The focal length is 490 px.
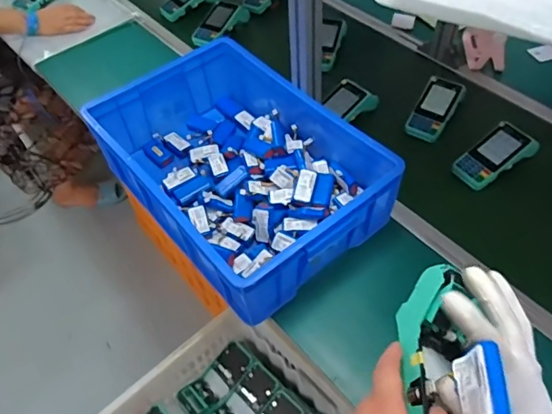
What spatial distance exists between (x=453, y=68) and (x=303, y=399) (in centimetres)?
87.3

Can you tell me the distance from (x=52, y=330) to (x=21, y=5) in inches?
46.19

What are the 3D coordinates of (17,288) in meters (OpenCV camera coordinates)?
(-0.988, 0.310, 1.861)

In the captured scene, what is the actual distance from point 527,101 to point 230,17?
0.788 metres

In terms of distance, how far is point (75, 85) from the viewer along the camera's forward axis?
130.8cm

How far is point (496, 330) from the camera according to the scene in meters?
0.384

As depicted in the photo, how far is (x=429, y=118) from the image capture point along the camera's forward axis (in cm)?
106.5

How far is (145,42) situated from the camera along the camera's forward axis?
138.0 cm

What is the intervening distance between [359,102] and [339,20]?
323mm

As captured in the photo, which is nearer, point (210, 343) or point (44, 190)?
point (210, 343)

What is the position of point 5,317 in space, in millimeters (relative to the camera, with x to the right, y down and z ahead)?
(-1002, 408, 1803)

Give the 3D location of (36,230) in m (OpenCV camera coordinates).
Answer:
(-0.959, 0.096, 1.951)

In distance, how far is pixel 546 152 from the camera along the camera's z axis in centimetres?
97.5

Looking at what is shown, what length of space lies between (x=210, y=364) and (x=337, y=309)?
39.0 centimetres

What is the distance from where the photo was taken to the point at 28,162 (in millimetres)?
1822

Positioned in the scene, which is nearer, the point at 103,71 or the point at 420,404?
the point at 420,404

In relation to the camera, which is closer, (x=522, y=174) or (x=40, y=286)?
(x=522, y=174)

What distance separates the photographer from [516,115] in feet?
3.581

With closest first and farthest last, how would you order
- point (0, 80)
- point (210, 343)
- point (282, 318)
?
1. point (282, 318)
2. point (210, 343)
3. point (0, 80)

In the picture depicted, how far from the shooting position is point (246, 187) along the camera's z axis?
3.045ft

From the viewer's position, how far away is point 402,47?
4.143ft

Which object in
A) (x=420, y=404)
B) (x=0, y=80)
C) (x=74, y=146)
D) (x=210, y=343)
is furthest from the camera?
(x=74, y=146)

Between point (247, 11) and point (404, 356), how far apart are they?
3.965 ft
